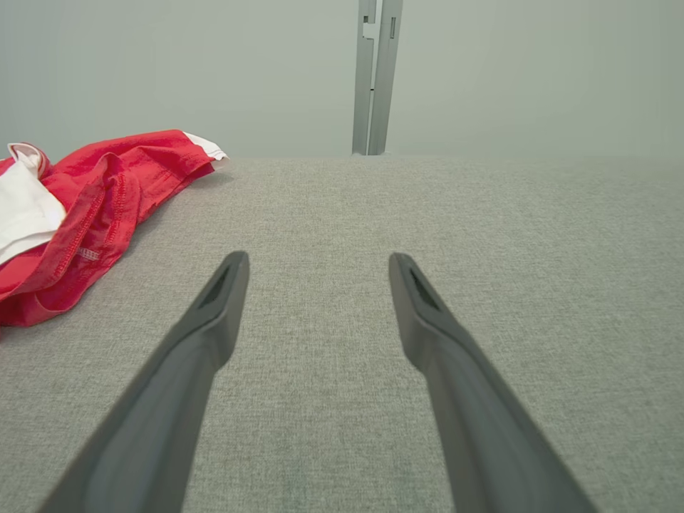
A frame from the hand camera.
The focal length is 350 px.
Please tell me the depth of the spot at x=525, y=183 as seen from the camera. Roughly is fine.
15 in
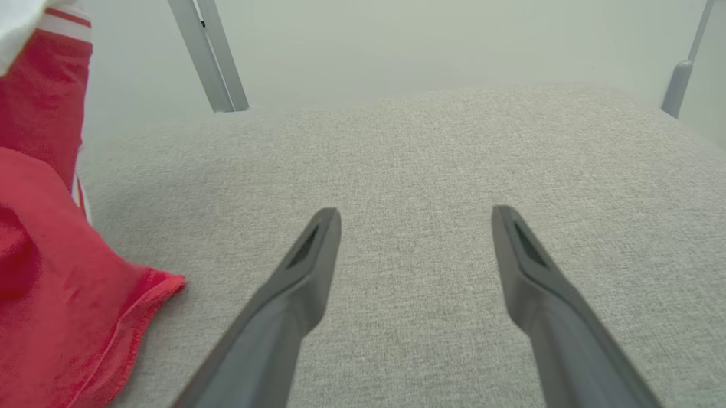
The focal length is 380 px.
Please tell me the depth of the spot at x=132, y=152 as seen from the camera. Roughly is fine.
15 in
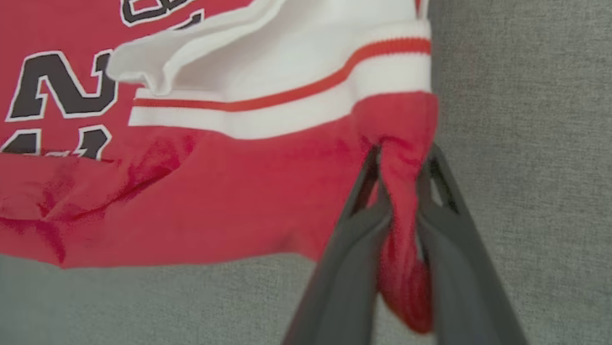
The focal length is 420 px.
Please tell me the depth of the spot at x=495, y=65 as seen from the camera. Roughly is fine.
6 in
